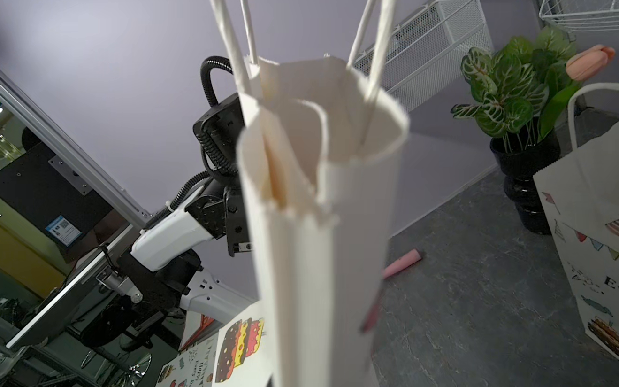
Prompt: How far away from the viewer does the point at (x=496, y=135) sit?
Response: I'd say 19.2 in.

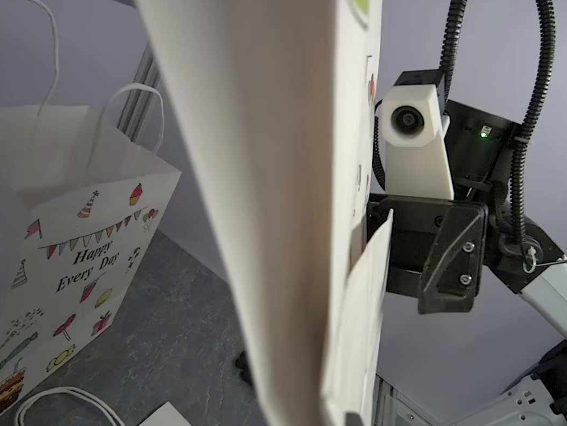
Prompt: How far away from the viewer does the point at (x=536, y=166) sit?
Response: I'd say 23.8 in.

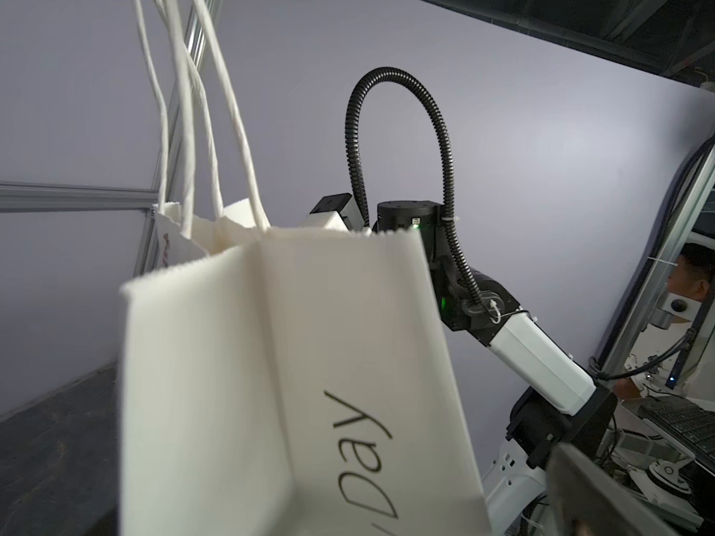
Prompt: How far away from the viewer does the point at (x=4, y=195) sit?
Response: I'd say 21.0 in.

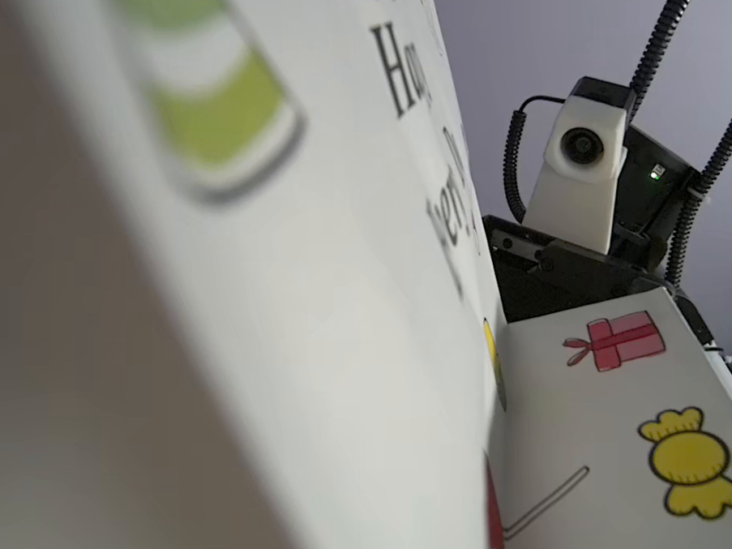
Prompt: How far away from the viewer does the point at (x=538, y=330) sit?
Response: I'd say 6.9 in.

